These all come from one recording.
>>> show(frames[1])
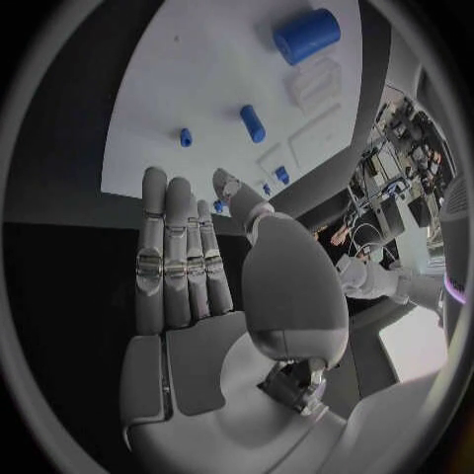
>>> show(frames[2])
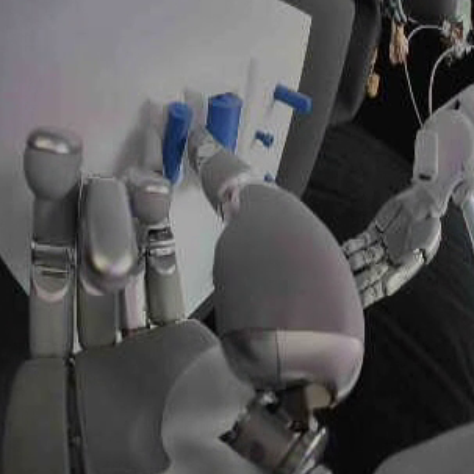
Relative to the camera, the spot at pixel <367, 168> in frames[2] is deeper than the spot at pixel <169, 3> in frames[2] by 179.5 centimetres.
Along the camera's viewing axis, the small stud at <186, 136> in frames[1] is 12.5 centimetres out.
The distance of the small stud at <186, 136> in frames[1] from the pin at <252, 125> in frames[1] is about 7.1 centimetres.
